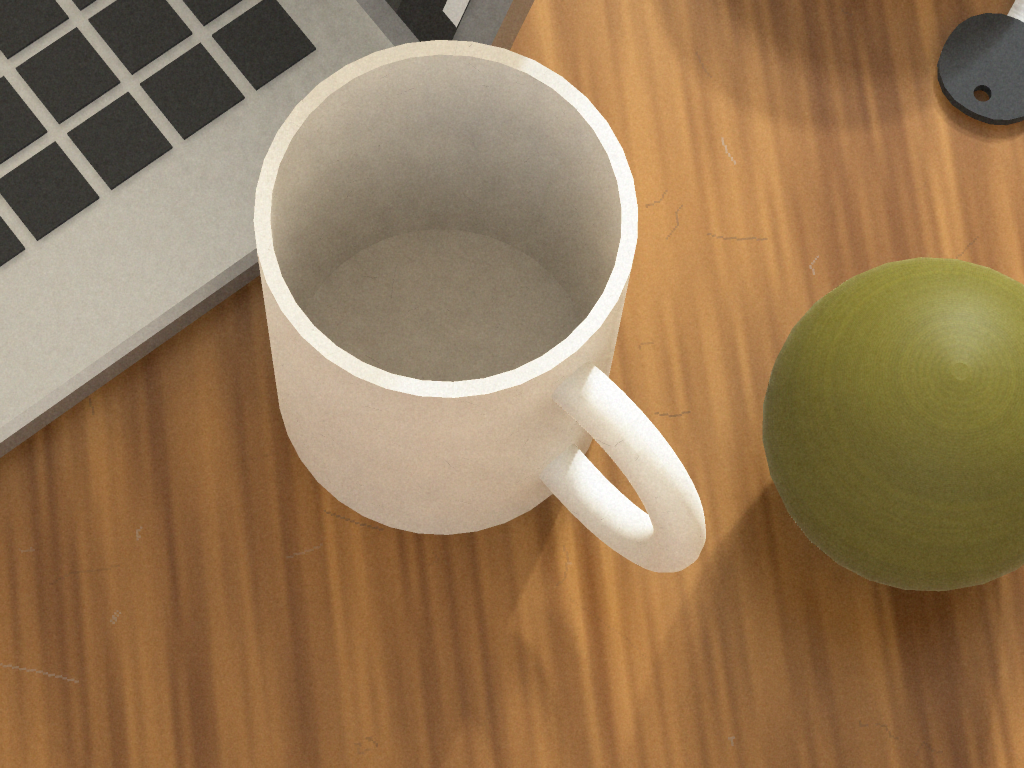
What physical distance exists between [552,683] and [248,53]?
0.15 metres

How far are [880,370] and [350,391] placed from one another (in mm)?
102

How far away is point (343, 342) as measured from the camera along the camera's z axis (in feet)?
1.98

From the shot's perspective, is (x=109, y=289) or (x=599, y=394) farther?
(x=109, y=289)

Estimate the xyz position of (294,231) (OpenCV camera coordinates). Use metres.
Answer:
(-0.043, -0.030, 0.559)

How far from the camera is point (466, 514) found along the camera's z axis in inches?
22.89

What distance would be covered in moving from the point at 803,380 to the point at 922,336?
2.5 cm

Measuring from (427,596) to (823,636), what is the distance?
0.08 metres

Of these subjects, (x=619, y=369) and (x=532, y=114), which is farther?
(x=619, y=369)

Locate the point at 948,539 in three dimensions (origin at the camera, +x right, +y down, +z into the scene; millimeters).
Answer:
(83, 30, 545)

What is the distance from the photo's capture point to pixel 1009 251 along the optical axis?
619mm

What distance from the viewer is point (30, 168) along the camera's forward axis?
603 mm

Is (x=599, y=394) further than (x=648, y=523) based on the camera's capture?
No

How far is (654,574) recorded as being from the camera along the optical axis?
1.947 ft

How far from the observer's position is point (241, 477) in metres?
0.60

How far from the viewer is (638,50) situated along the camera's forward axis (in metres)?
0.63

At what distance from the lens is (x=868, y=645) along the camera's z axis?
590 millimetres
